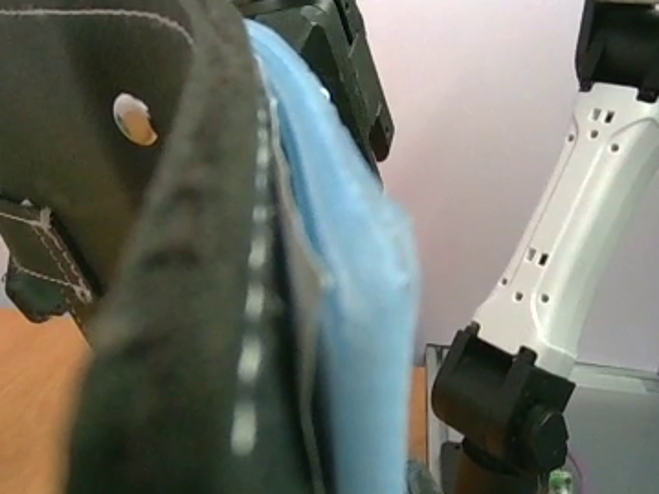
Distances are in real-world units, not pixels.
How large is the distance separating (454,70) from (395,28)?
0.074 metres

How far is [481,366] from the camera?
1.580 ft

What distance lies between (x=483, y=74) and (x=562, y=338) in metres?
0.362

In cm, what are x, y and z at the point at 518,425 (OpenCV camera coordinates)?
(12.1, 11.4, 45.6)

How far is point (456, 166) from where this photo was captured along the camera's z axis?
0.763m

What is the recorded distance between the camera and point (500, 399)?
45.8 cm

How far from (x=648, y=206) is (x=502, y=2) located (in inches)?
10.47

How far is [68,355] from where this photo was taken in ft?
2.400

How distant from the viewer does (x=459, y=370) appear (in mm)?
490

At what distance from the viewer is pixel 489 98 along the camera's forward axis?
29.14 inches

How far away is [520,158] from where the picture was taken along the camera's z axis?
755 millimetres

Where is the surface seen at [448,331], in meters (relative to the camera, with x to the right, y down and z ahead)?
(0.136, 0.096, 0.817)

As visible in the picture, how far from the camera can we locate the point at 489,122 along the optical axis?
74.7 centimetres

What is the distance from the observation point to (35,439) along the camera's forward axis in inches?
23.36

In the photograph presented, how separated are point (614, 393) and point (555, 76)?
1.112 feet

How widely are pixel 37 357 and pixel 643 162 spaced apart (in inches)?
23.13

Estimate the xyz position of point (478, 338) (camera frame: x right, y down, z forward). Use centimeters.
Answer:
(10.2, 6.3, 48.8)

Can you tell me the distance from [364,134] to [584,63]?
306mm
